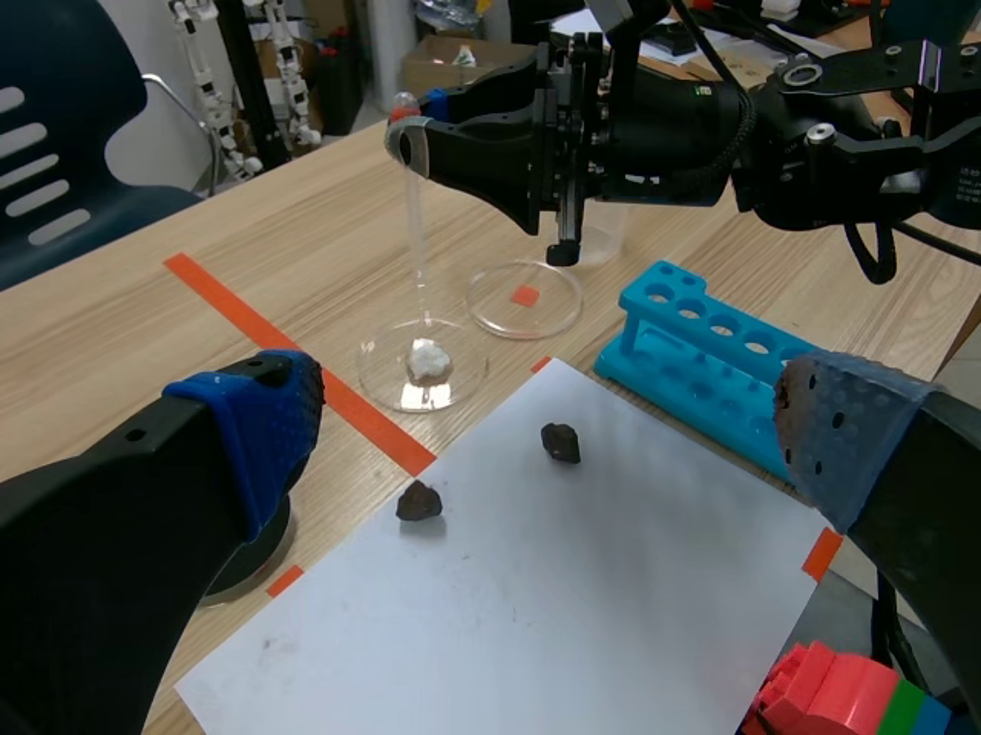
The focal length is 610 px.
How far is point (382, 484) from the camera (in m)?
0.367
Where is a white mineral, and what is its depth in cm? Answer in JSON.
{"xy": [431, 360], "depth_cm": 42.2}
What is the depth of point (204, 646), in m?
0.301
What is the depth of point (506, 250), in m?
0.527
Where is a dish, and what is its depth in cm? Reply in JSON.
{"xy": [462, 375], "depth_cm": 42.5}
